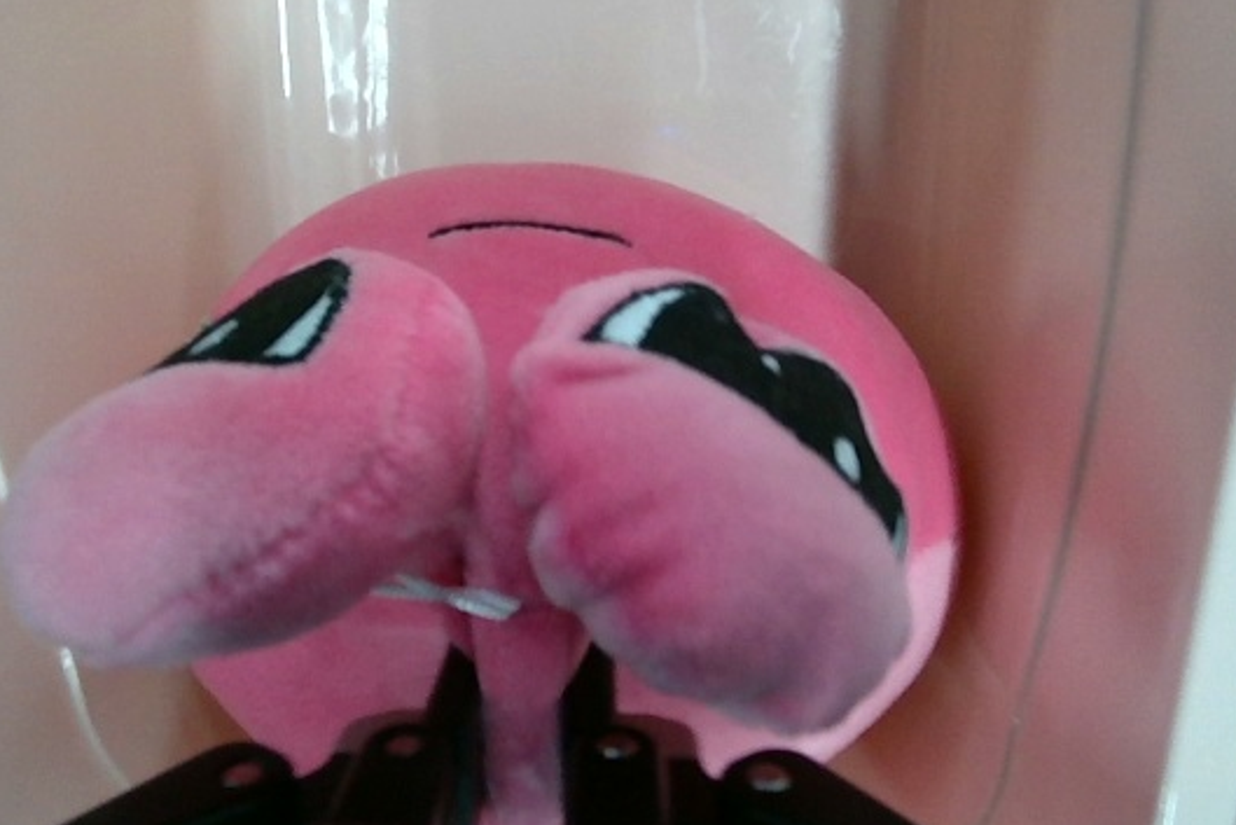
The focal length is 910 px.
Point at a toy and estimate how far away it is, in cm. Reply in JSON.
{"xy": [559, 403], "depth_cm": 11.3}
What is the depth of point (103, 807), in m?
0.105
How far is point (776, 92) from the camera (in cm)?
24.4
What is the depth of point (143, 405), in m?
0.110
